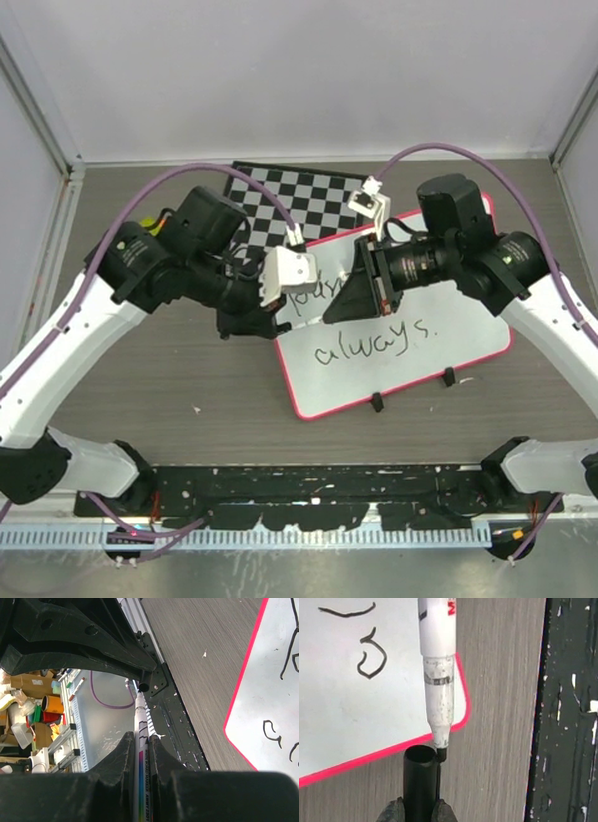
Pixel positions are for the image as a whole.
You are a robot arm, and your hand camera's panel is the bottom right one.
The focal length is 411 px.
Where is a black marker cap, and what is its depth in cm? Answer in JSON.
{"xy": [421, 785], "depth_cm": 13.0}
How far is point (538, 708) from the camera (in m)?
0.422
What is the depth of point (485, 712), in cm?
41.8
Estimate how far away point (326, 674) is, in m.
0.282
